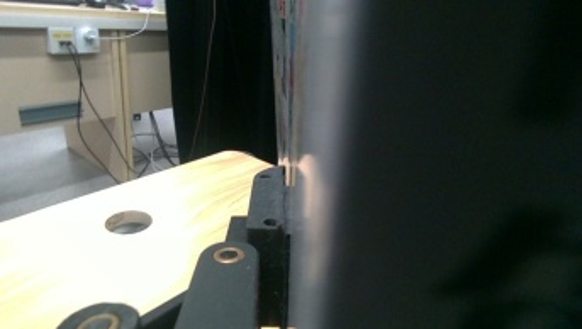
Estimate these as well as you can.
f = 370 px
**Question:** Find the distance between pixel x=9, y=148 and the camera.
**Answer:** Roughly 1.79 m.

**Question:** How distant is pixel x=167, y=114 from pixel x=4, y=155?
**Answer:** Close to 0.79 m.

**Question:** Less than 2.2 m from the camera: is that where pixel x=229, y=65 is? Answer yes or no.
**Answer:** Yes.

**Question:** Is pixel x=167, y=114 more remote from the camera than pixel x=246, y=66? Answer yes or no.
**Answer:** Yes.

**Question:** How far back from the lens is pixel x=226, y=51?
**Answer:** Somewhere near 1.45 m.

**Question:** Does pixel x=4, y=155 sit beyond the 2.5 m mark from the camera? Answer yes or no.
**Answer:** No.

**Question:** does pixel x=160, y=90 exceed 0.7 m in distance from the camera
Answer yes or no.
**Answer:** Yes.

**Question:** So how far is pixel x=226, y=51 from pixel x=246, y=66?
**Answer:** Just about 0.12 m.

